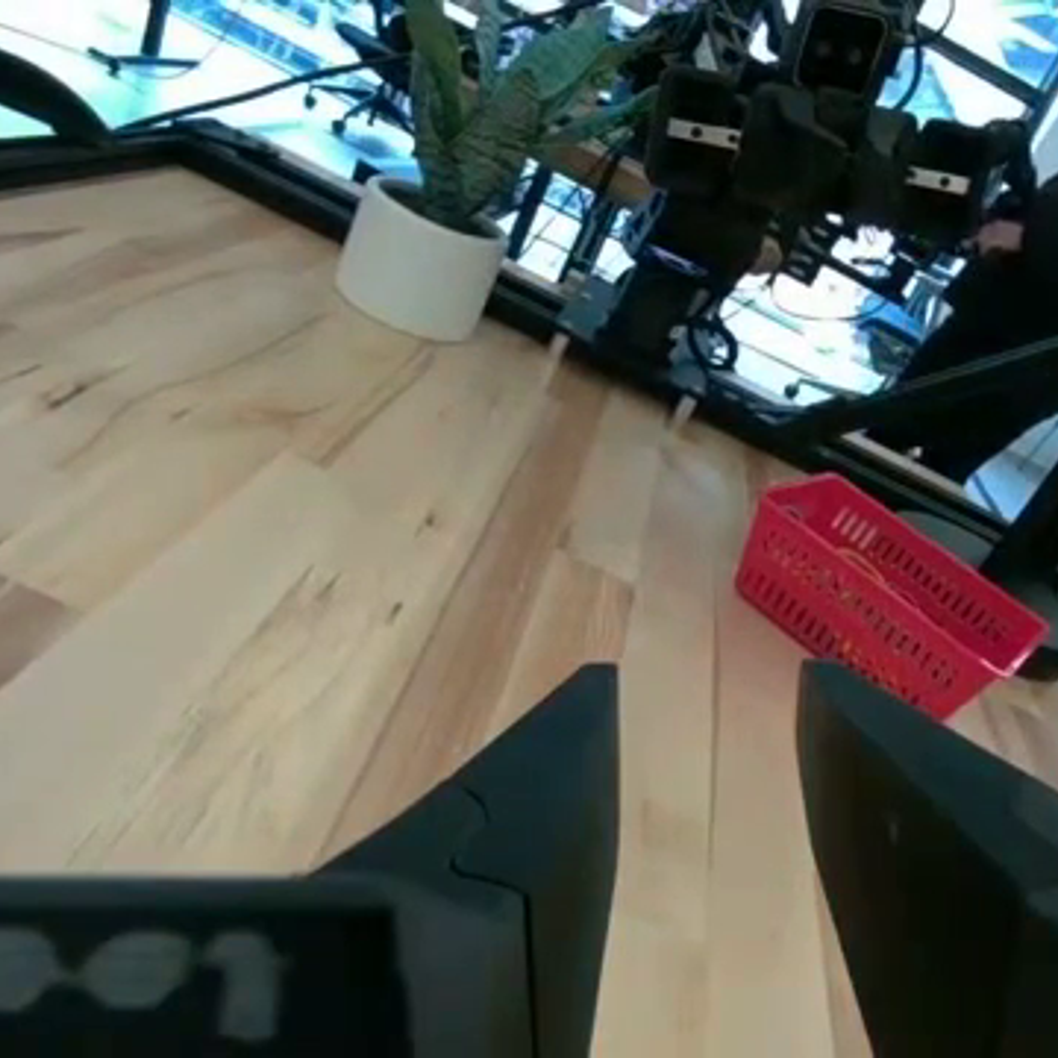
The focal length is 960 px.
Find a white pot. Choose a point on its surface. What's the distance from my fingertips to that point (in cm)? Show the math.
Where the fingertips would meet: at (721, 705), depth ≈ 11.0 cm
White pot: at (421, 268), depth ≈ 60.4 cm
Forward = object depth - fingertip depth = 60.4 - 11.0 = 49.4 cm
Right of the fingertips ≈ -14.4 cm
Down from the fingertips ≈ -19.1 cm
Straight-line distance = √(forward² + right² + down²) = √(49.4² + (-14.4)² + (-19.1)²) = 54.9 cm
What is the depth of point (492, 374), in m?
0.632
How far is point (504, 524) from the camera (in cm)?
47.0
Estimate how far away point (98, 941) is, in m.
0.035
